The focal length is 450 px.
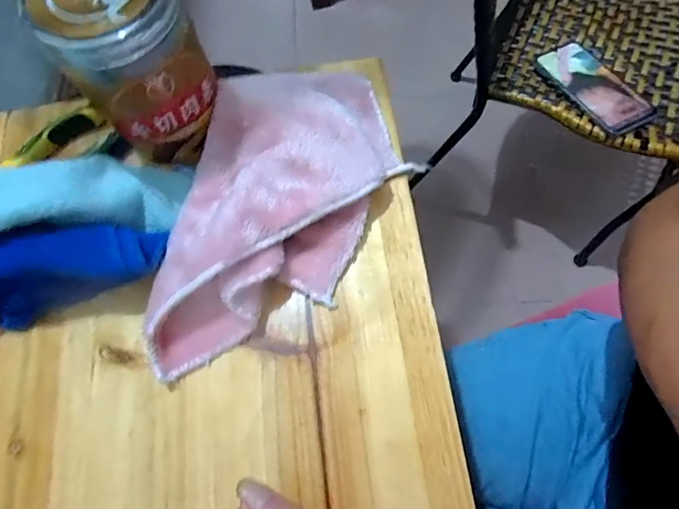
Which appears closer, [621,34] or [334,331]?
[334,331]

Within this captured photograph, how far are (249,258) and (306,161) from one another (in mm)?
76

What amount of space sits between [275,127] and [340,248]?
9.5 cm

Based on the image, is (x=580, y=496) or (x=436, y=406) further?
(x=580, y=496)

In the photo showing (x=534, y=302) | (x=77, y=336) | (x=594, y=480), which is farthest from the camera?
(x=534, y=302)

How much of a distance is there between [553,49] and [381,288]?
0.552 m

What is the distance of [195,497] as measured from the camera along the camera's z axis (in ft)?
0.901

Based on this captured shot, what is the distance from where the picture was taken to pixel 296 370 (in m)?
0.299

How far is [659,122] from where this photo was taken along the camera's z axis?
1.939ft

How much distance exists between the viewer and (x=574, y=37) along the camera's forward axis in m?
0.679

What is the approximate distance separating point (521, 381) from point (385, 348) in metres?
0.202

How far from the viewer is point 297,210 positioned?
0.971 ft

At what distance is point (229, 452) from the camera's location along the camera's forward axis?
0.281 metres

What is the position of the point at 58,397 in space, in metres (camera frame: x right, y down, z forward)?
(-0.191, 0.097, 0.305)

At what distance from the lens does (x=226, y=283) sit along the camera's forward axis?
0.938 ft

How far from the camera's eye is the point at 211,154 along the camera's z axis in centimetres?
32.2

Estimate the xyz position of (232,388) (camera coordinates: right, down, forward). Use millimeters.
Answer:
(-70, 89, 295)

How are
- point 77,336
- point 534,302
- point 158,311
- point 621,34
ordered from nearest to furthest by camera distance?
point 158,311 → point 77,336 → point 621,34 → point 534,302

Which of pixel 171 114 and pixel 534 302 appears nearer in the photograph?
pixel 171 114

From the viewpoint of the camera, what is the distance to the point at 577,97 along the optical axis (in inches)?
24.20

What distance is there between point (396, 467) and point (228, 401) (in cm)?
11.4

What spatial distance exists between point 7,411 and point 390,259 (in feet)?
0.918

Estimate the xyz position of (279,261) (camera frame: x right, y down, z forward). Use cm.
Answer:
(-4.0, 0.5, 29.7)
